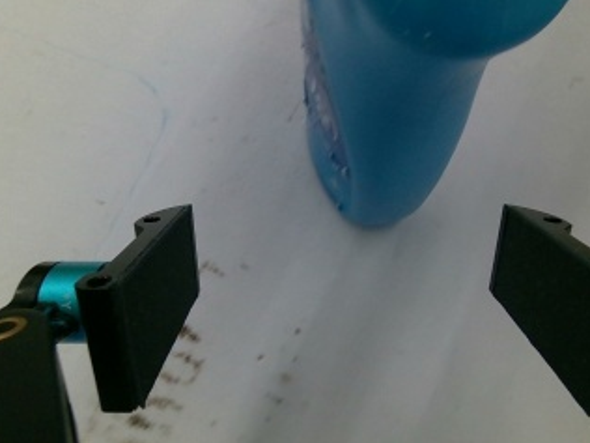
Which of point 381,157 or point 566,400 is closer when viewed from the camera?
point 381,157

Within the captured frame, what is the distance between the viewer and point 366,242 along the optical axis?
20.6 centimetres

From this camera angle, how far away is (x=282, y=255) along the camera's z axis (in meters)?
0.208

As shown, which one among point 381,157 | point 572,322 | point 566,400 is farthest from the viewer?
point 566,400

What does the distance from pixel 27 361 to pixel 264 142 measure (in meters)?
0.178

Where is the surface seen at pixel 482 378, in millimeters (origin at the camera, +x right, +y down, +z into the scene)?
(88, 74, 186)

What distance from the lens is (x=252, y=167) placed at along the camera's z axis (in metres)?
0.221

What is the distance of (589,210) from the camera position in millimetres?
199

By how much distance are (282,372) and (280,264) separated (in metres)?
0.052

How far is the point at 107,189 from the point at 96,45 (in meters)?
0.094

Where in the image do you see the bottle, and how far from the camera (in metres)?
(394, 109), 0.113 metres

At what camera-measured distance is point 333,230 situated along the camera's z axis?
0.209 m

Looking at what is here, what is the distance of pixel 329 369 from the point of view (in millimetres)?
193

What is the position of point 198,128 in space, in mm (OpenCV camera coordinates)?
(-54, -53, 230)

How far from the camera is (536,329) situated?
0.087 meters

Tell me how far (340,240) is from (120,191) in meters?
0.123

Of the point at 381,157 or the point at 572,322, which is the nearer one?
the point at 572,322

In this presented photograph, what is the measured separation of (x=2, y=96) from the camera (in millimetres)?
246
